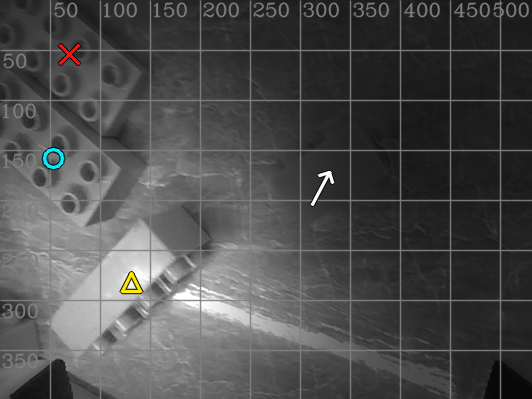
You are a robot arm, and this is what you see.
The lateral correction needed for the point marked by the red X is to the left.
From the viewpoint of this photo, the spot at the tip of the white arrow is 13 centimetres away.
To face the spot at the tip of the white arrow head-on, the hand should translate 2 centimetres right and 3 centimetres up.
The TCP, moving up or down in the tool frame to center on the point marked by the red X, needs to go 5 centimetres up.
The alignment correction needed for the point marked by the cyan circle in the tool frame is 9 centimetres left and 2 centimetres up.
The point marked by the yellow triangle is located 8 centimetres from the end effector's fingertips.
